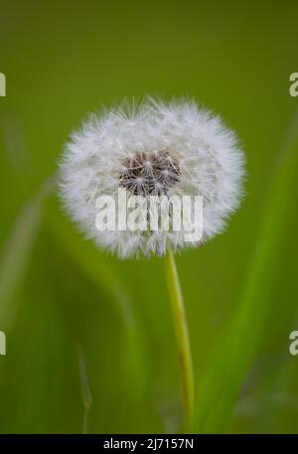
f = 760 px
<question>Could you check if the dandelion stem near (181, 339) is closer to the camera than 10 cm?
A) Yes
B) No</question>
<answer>B</answer>
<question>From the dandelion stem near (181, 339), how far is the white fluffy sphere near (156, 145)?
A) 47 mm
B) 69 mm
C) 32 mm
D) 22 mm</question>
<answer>A</answer>
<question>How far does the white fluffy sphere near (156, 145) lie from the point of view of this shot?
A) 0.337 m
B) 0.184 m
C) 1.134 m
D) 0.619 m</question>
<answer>B</answer>
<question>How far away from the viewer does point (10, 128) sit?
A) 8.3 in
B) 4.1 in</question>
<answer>A</answer>
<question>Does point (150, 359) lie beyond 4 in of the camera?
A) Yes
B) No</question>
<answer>A</answer>
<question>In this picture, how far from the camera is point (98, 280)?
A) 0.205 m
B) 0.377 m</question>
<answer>A</answer>
